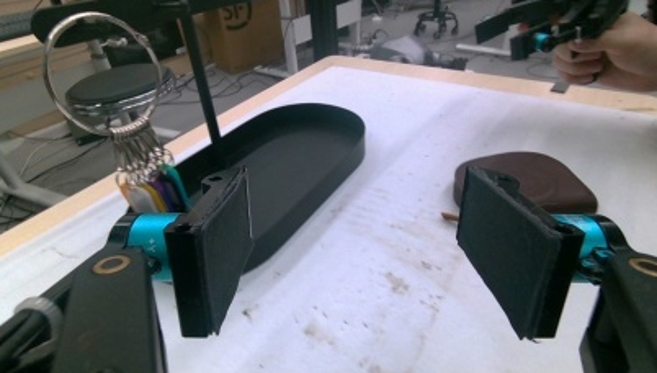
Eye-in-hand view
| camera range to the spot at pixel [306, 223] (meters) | 0.337 |
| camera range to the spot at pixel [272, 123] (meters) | 0.479 |
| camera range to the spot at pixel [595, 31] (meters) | 0.334 |
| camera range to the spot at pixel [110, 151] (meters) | 1.800 |
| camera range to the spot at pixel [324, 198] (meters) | 0.357 |
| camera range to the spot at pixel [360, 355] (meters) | 0.232 |
